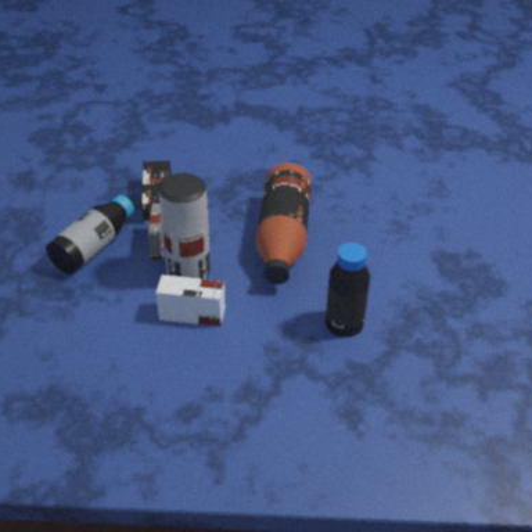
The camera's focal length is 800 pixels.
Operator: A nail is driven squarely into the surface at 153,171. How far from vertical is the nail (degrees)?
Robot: 0
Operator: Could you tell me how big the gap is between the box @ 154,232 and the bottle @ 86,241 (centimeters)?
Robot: 2.9
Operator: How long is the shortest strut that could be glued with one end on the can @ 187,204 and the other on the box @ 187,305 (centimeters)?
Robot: 2.9
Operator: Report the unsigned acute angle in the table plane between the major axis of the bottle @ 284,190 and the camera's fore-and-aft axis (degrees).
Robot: 5
